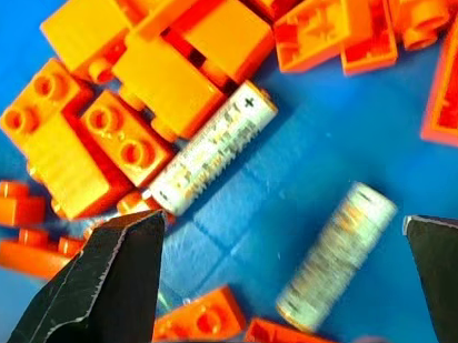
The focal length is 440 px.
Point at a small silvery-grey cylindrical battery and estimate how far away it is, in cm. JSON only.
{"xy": [335, 256], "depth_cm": 13.2}
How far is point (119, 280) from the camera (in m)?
0.072
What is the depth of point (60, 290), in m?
0.065
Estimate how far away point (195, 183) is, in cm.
13.7
